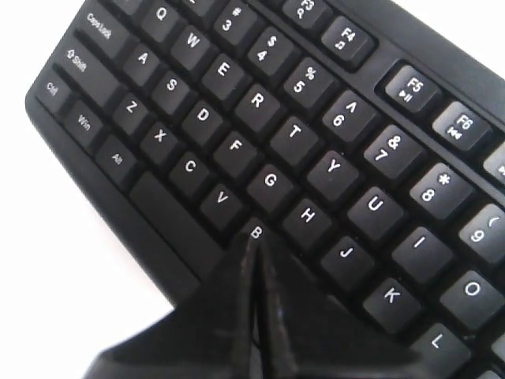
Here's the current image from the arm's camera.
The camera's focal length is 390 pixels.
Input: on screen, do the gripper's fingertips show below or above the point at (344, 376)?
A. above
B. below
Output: A.
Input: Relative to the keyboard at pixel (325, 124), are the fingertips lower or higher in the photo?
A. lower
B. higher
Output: A.
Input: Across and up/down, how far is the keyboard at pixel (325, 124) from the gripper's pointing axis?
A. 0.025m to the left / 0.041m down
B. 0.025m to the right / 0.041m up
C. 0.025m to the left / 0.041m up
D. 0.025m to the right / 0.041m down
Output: B.
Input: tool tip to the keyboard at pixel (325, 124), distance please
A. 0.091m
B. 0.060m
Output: B.
